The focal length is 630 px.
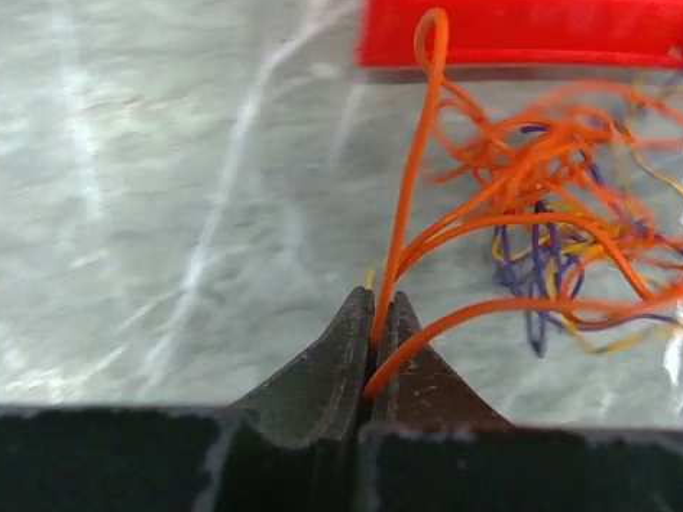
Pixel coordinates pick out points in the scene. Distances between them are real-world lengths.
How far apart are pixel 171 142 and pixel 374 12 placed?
76 millimetres

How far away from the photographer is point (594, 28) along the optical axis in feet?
0.565

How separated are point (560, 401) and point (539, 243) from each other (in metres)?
0.062

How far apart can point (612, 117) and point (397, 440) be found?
218 millimetres

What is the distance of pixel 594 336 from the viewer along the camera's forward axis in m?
0.231

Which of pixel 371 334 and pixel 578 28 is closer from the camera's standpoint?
pixel 371 334

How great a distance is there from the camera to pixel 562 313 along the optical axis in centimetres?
22.5

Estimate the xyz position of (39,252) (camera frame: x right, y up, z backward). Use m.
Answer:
(-0.087, 0.001, -0.192)

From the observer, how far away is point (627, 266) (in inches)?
8.88

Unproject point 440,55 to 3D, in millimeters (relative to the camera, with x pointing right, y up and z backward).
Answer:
(27, 55, -167)

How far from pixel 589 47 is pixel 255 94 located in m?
0.103

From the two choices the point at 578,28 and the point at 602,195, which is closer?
the point at 578,28

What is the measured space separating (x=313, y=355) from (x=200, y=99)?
118mm

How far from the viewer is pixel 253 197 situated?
201mm

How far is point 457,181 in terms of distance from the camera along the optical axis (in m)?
0.212

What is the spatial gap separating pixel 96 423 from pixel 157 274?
0.553 feet

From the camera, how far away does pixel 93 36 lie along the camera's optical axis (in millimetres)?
186

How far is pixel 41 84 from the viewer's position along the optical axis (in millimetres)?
185

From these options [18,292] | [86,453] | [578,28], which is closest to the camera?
[86,453]

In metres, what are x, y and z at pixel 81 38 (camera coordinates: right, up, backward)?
(-0.074, 0.063, -0.185)

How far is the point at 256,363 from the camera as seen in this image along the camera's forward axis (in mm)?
209

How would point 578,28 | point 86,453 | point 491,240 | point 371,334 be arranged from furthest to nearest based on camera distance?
point 491,240 → point 578,28 → point 371,334 → point 86,453
